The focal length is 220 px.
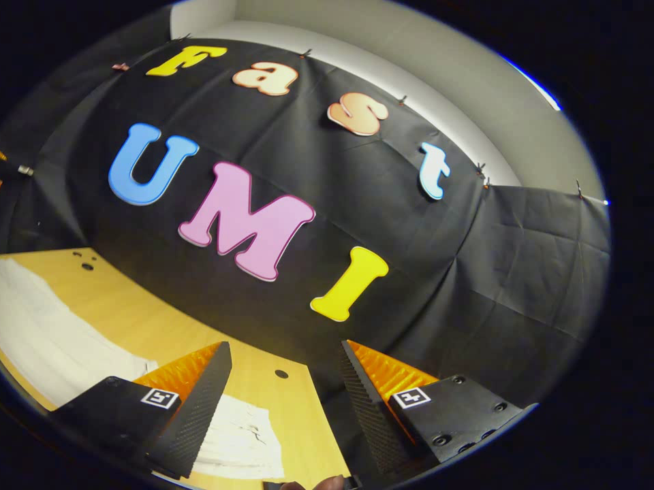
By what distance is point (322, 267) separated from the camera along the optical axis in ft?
2.278

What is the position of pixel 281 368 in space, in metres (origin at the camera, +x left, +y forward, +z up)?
(0.150, 0.682, -0.524)

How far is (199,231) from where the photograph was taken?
569mm

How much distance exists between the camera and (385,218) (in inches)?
29.19

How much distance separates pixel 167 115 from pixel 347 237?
0.769m

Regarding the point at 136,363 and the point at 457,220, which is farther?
the point at 457,220

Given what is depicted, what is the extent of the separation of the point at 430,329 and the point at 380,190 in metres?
0.682

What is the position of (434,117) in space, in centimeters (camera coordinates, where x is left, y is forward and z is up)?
(-70.4, 99.5, 86.1)

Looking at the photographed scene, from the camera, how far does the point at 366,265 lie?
2.389ft

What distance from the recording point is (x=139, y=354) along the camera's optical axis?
31.7 cm

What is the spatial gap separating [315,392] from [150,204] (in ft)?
3.037

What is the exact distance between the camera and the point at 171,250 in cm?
56.5

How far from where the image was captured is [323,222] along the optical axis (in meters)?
0.668

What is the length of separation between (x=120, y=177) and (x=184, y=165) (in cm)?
26.6

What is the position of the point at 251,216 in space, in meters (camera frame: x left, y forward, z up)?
(0.217, 0.598, 0.094)

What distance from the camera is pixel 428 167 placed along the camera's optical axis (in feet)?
2.695

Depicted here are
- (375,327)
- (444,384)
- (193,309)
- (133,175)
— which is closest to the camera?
(444,384)

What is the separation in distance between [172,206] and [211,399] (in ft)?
2.153

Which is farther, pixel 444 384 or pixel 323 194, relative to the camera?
pixel 323 194

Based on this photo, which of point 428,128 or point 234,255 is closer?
point 234,255

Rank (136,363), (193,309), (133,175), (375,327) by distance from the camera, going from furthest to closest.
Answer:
1. (375,327)
2. (193,309)
3. (133,175)
4. (136,363)

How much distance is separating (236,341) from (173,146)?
31.85 inches

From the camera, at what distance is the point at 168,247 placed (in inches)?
22.03
